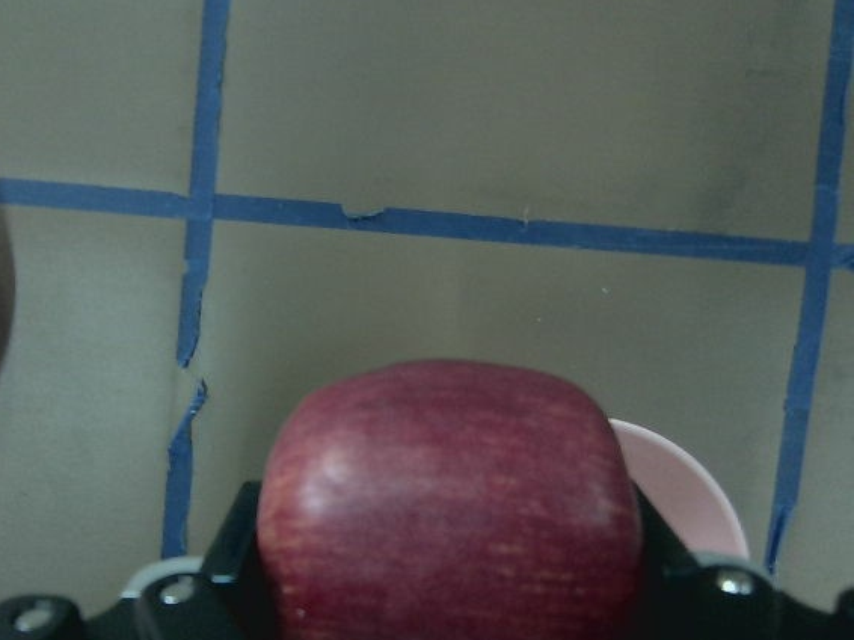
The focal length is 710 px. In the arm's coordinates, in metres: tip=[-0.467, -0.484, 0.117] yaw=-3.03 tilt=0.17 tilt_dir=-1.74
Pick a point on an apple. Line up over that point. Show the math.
Apple: pixel (450, 538)
Going straight down, the gripper lands at: (434, 517)
Offset right in the image ≈ -0.001 m
Offset up in the image ≈ 0.009 m, after correcting for the viewing angle (in raw pixels, the point is below the landing spot)
Image right, in the arm's axes = (cos(yaw), sin(yaw)) = (cos(-3.03), sin(-3.03)) = (-0.994, -0.111)
Image up, in the arm's axes = (-sin(yaw), cos(yaw)) = (0.111, -0.994)
Move = offset right × image right + offset up × image up = -0.001 × (-0.994, -0.111) + 0.009 × (0.111, -0.994) = (0.002, -0.009) m
Target = tip + move = (-0.467, -0.484) + (0.002, -0.009) = (-0.465, -0.493) m
Distance to move = √(0.002² + (-0.009)²) = 0.009 m
Already lined up (within 0.02 m)? 0.009 < 0.02, so yes
